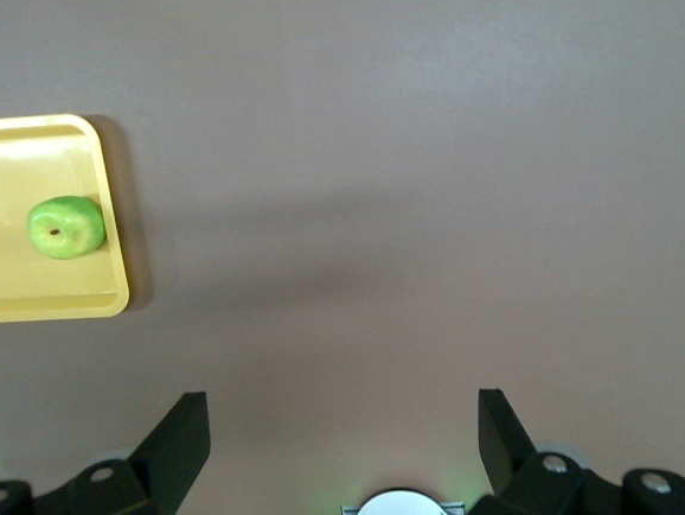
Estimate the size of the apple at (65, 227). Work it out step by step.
Physical span ≈ 7.5 cm
Edge pixels: (58, 197), (73, 258)
Span in the image = √((73 − 58)² + (258 − 197)²) = 63 px
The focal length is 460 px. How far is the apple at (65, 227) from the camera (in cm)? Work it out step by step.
Depth = focal length × physical span / span in the image = 460 × 7.5 / 63 = 54.8 cm
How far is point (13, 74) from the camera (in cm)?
57.0
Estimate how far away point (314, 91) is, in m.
0.56
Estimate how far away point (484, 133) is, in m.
0.56
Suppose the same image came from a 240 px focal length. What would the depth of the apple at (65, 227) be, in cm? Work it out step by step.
Depth = focal length × physical span / span in the image = 240 × 7.5 / 63 = 28.6 cm
